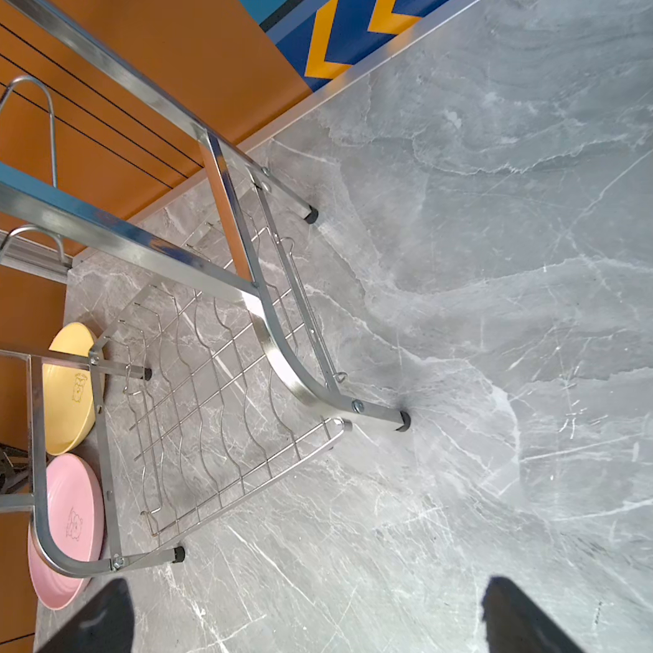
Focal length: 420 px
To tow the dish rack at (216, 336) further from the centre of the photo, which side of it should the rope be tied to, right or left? left
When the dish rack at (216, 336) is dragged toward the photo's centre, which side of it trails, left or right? left
